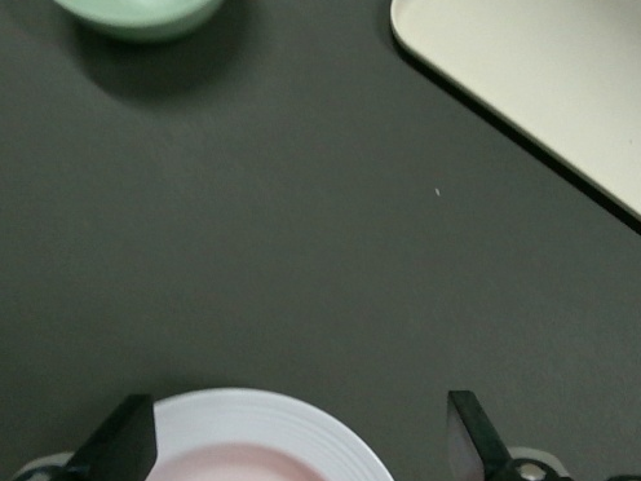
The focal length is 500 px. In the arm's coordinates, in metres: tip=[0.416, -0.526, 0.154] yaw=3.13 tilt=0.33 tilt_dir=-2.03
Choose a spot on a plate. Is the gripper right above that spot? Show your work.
Plate: at (306, 450)
Where the gripper would land: (283, 384)
Offset right in the image ~ 0.012 m
Offset up in the image ~ -0.035 m
Image right, in the arm's axes = (cos(yaw), sin(yaw)) = (cos(3.13), sin(3.13)) = (-1.000, 0.012)
Image up, in the arm's axes = (-sin(yaw), cos(yaw)) = (-0.012, -1.000)
Move = offset right * image right + offset up * image up = 0.012 * (-1.000, 0.012) + (-0.035) * (-0.012, -1.000) = (-0.012, 0.035) m
Goal = tip + move = (0.416, -0.526) + (-0.012, 0.035) = (0.404, -0.491) m
Distance to move = sqrt((-0.012)**2 + 0.035**2) = 0.037 m
Lined up (within 0.02 m)? 0.037 >= 0.02, so no
